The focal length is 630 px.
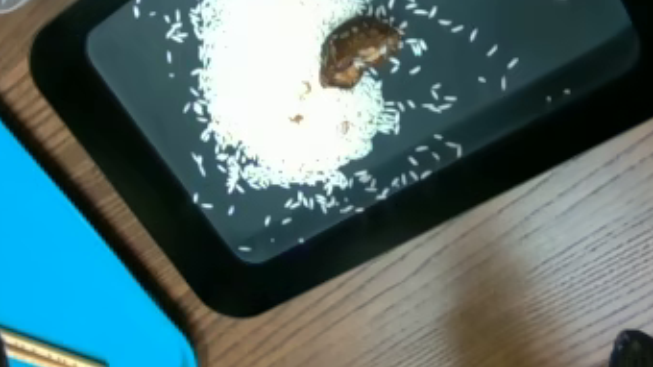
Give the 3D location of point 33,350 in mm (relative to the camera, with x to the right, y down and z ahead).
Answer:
(-198, 113, 422)

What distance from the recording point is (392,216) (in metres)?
0.346

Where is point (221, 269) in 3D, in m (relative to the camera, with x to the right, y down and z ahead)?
(-0.062, 0.050, 0.371)

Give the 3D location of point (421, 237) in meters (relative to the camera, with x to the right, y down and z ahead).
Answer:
(0.053, 0.030, 0.359)

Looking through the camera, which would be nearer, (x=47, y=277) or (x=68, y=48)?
(x=68, y=48)

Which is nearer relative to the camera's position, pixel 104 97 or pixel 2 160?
pixel 104 97

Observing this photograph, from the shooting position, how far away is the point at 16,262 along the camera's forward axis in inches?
15.68

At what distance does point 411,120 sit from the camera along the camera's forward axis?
0.329 metres

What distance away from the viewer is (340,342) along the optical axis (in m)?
0.395

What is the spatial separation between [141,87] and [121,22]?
0.037m

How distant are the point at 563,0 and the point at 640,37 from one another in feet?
0.134

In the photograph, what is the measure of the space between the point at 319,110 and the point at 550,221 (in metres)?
0.139

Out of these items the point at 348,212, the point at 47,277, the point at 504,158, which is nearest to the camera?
the point at 504,158

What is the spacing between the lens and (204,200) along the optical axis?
36.3 centimetres

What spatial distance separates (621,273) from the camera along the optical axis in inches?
13.92

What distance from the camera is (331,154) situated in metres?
0.341

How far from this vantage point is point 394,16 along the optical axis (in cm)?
30.7

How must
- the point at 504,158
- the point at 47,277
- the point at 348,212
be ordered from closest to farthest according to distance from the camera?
the point at 504,158, the point at 348,212, the point at 47,277

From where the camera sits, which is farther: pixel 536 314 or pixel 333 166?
pixel 536 314

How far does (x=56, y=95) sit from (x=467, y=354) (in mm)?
279

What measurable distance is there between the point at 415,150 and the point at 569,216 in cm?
9.0

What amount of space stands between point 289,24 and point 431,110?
8.6 cm

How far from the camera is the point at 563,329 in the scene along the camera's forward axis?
1.223 ft
